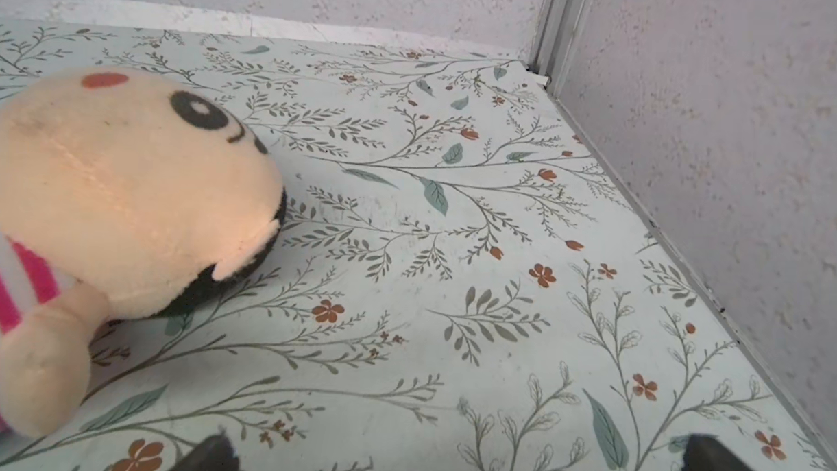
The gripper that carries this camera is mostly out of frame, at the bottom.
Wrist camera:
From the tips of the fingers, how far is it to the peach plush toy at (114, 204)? 0.153 meters from the fingertips.
